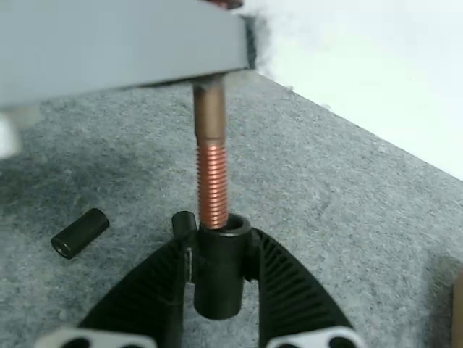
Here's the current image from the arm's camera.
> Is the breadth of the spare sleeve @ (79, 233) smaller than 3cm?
yep
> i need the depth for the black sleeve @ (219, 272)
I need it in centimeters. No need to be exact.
Close to 12cm.
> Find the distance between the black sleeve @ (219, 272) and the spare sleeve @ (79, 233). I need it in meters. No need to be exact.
Close to 0.14m.
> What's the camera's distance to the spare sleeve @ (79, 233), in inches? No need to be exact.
I'd say 9in.
